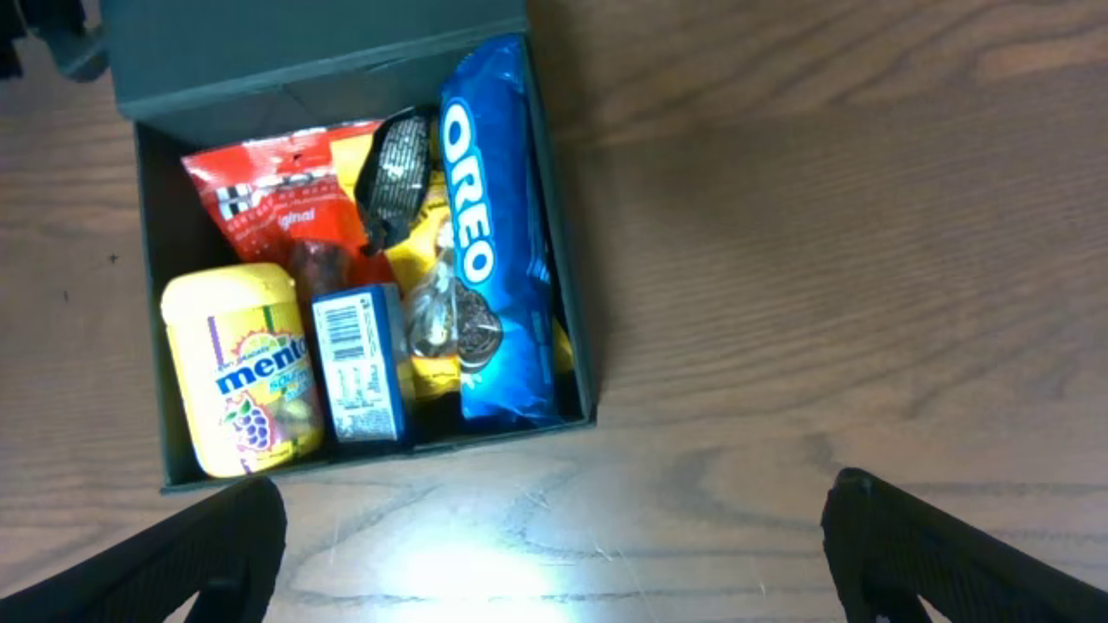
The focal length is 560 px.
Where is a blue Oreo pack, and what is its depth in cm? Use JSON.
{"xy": [502, 301], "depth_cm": 23.7}
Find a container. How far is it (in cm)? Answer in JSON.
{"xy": [229, 305], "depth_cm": 24.2}
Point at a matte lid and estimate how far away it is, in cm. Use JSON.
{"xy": [198, 51], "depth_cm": 27.0}
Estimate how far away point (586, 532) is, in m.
0.307
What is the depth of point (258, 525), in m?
0.090
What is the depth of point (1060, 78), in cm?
30.7
